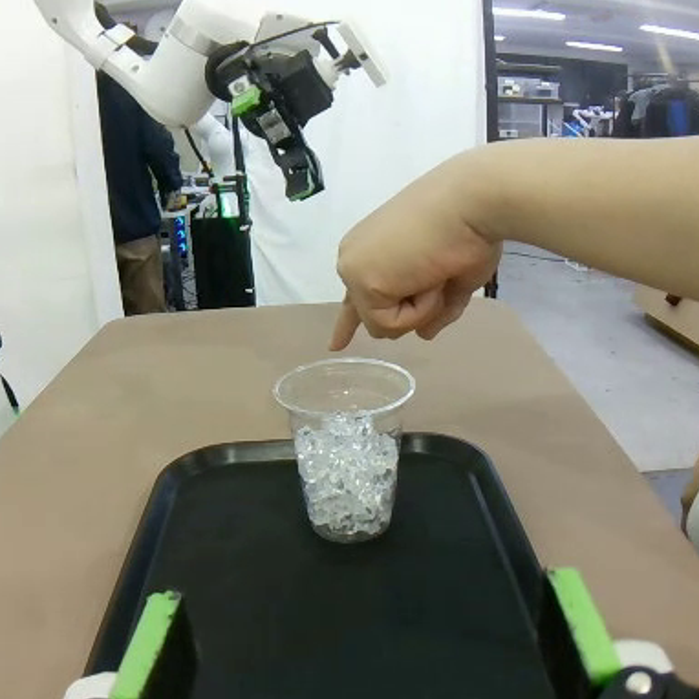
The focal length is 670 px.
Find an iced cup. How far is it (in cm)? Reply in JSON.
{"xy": [322, 388], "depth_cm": 43.9}
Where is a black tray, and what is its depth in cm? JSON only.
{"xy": [405, 663], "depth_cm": 32.3}
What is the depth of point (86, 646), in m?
0.351
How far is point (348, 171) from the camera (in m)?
2.411
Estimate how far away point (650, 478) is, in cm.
200.8
